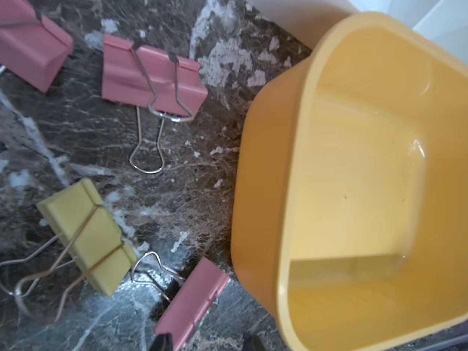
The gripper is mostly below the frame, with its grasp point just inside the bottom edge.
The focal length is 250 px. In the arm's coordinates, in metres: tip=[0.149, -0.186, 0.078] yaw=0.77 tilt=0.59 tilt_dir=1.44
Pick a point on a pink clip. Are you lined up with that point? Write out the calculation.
Pink clip: at (207, 280)
Where the gripper would land: (157, 283)
Offset right in the picture ≈ 0.027 m
Offset up in the picture ≈ 0.002 m
Picture right, in the arm's axes = (cos(yaw), sin(yaw)) = (cos(0.77), sin(0.77)) = (0.718, 0.696)
Picture up, in the arm's axes = (-sin(yaw), cos(yaw)) = (-0.696, 0.718)
Move = offset right · picture right + offset up · picture up = 0.027 · (0.718, 0.696) + 0.002 · (-0.696, 0.718) = (0.018, 0.020) m
Target = tip + move = (0.149, -0.186) + (0.018, 0.020) = (0.167, -0.166) m
Length of the move = √(0.018² + 0.020²) = 0.027 m
Lined up (within 0.02 m)? 0.027 ≥ 0.02, so no
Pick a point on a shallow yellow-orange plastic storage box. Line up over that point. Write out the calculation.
Shallow yellow-orange plastic storage box: at (378, 161)
Where the gripper would land: (157, 283)
Offset right in the picture ≈ 0.201 m
Offset up in the picture ≈ 0.072 m
Picture right, in the arm's axes = (cos(yaw), sin(yaw)) = (cos(0.77), sin(0.77)) = (0.718, 0.696)
Picture up, in the arm's axes = (-sin(yaw), cos(yaw)) = (-0.696, 0.718)
Move = offset right · picture right + offset up · picture up = 0.201 · (0.718, 0.696) + 0.072 · (-0.696, 0.718) = (0.094, 0.192) m
Target = tip + move = (0.149, -0.186) + (0.094, 0.192) = (0.243, 0.006) m
Length of the move = √(0.094² + 0.192²) = 0.214 m
Lined up already (within 0.02 m)? 0.214 ≥ 0.02, so no
